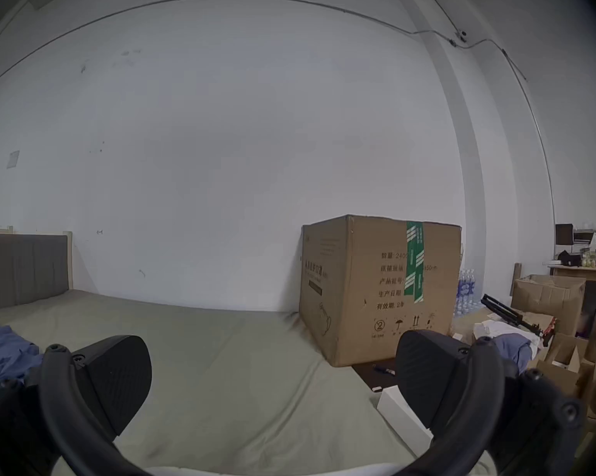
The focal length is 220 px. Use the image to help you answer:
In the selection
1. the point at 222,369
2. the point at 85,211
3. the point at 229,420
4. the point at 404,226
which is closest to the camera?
the point at 229,420

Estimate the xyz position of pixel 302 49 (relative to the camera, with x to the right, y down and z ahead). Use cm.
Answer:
(8.6, -140.6, 125.7)

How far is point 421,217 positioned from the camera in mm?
1429

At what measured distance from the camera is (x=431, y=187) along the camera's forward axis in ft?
4.771

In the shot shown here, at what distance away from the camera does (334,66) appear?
4.270 ft

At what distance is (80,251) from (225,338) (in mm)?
1148

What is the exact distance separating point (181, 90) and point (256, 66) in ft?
1.770

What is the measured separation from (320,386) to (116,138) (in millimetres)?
1682

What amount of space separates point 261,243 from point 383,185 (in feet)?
2.844

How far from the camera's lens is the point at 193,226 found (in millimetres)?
1112

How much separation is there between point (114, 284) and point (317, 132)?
156.8 centimetres

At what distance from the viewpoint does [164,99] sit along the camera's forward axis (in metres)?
1.058

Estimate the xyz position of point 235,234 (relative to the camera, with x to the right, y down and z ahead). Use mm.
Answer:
(-341, -20, 1161)

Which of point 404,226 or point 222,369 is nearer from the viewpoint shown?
point 222,369

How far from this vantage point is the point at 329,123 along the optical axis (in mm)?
1279

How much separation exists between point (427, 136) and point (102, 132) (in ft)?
7.868

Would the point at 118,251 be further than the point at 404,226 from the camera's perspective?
Yes

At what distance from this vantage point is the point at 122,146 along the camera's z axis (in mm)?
1000

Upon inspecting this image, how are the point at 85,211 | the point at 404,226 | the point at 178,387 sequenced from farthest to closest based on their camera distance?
the point at 85,211 > the point at 404,226 > the point at 178,387

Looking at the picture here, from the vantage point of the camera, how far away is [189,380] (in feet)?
1.518

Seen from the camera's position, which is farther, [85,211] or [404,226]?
[85,211]

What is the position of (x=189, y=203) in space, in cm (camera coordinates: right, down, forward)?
(-59.7, -19.1, 110.6)

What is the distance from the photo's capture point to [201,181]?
1121 millimetres
